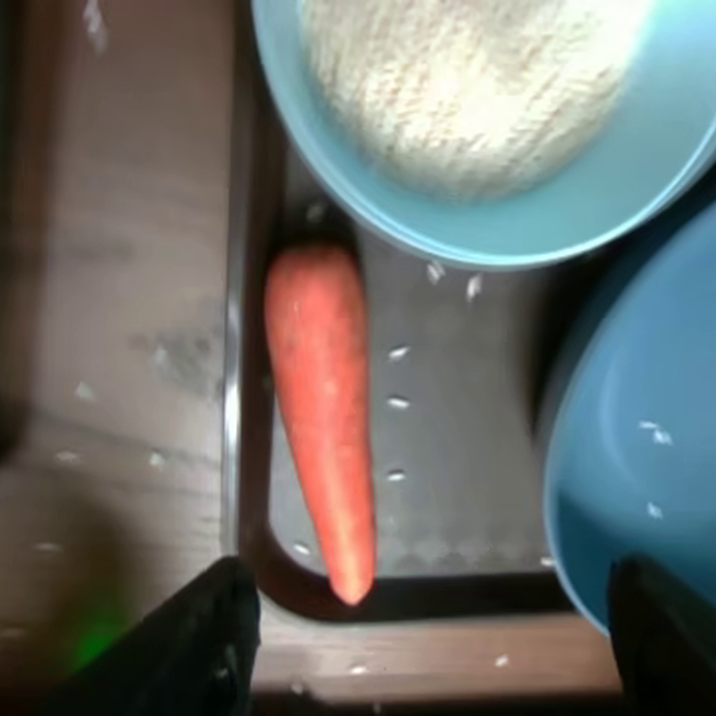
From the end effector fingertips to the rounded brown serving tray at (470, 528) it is 16 cm.
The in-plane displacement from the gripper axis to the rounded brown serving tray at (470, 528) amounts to 1 cm right and 10 cm down.
